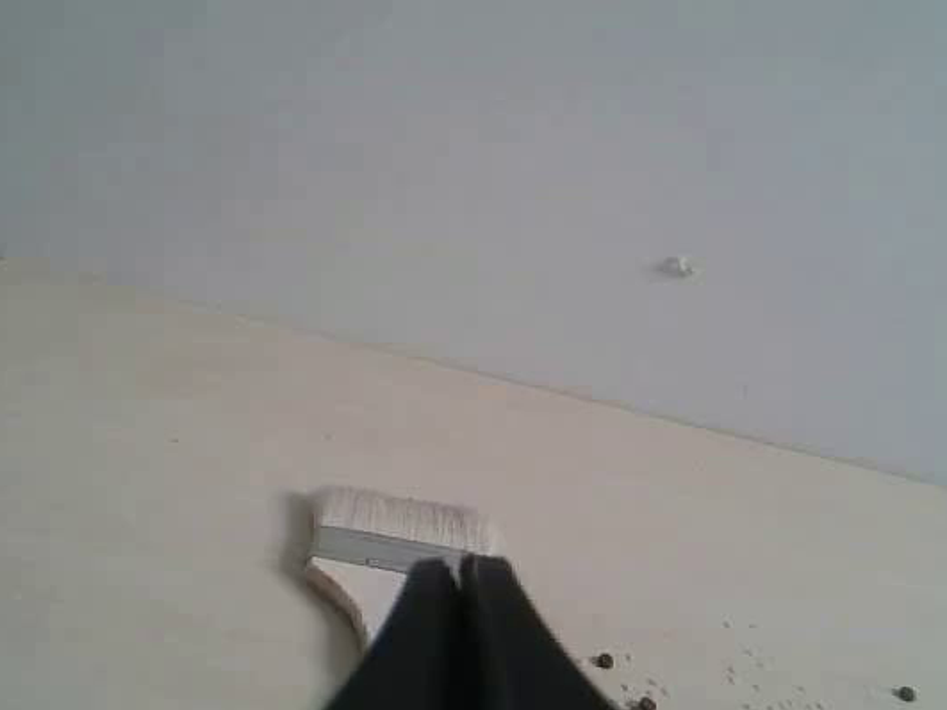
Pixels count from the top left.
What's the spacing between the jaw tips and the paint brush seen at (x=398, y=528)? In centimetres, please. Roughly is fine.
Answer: About 39 cm.
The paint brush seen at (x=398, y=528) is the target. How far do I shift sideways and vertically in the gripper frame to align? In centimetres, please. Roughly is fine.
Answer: 3 cm to the left, 18 cm down.
